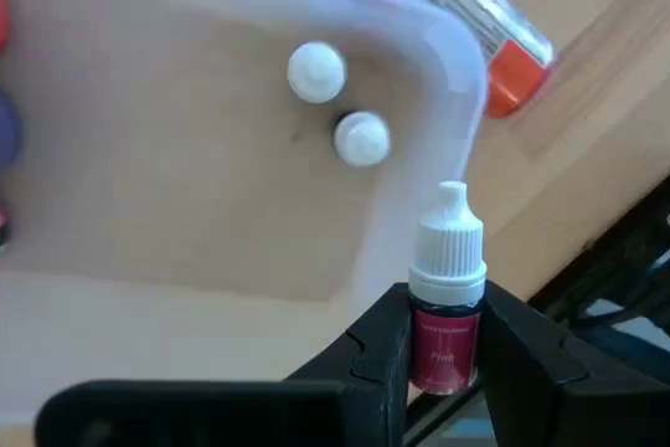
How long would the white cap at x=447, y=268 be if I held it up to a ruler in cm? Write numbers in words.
three centimetres

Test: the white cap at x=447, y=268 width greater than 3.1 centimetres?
no

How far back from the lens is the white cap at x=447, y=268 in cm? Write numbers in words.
nine centimetres

